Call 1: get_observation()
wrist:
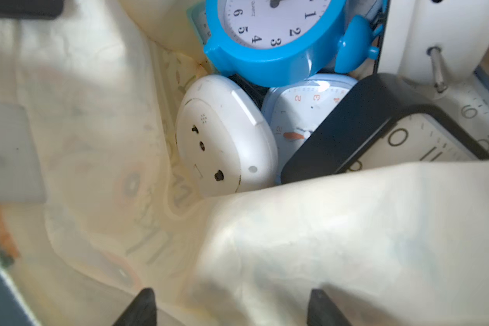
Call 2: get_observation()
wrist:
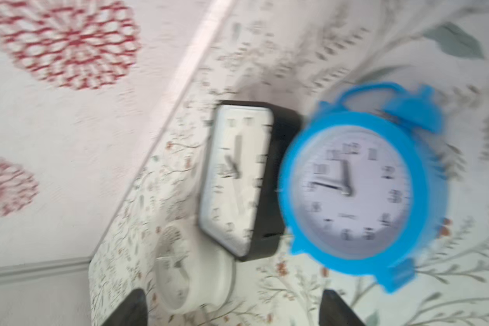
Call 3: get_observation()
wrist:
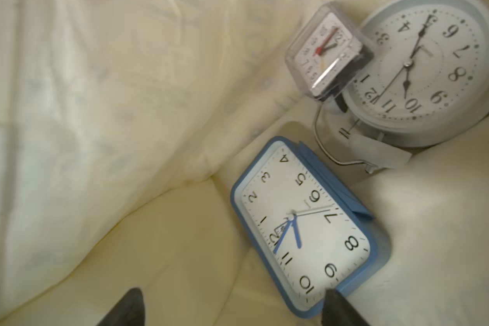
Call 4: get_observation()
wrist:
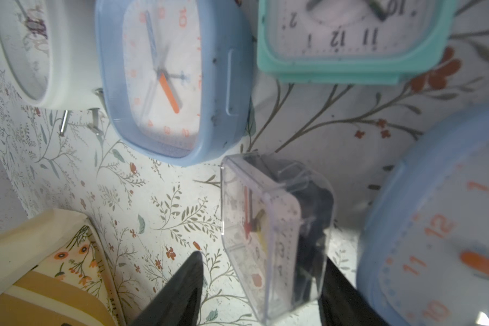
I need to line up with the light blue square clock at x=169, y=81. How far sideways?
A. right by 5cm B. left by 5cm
B.
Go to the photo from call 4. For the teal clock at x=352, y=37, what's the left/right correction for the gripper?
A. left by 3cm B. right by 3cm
B.
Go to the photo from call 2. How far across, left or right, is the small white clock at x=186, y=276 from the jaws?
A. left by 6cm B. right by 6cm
A.
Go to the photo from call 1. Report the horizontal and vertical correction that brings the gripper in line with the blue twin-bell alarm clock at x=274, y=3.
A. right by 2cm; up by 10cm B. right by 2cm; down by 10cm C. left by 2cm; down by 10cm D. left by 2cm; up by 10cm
A.
